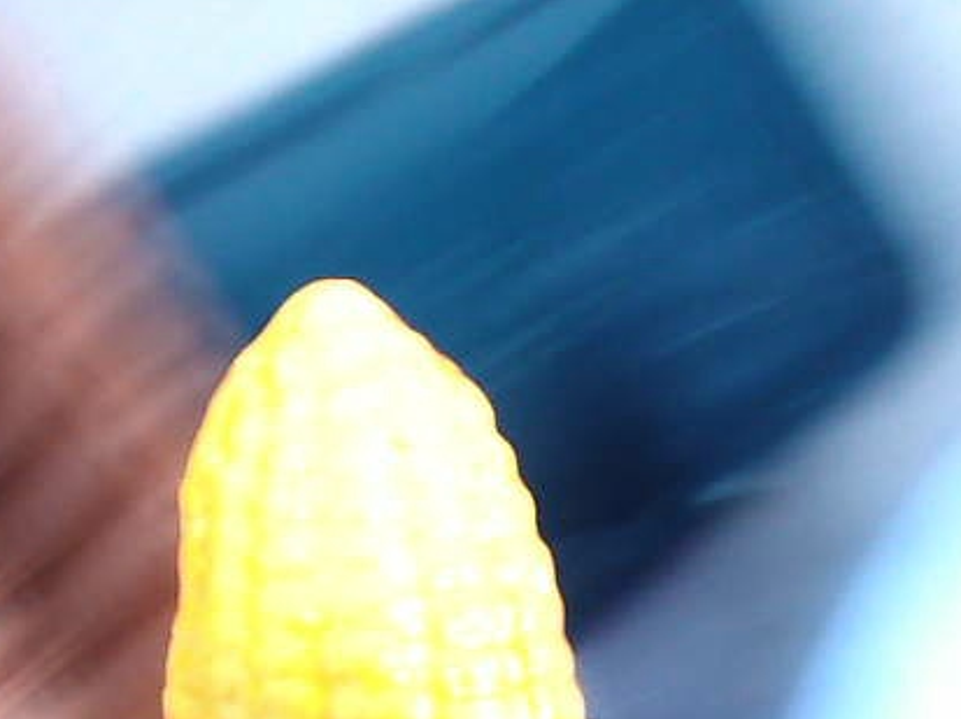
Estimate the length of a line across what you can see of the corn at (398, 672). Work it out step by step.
Actual size ≈ 4.2 cm
Endpoints: (165, 687), (574, 662)
Size in the image = √((574 - 165)² + (687 - 662)²) = 410 px
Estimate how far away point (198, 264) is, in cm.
28.5
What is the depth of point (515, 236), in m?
0.32
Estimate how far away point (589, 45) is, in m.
0.34
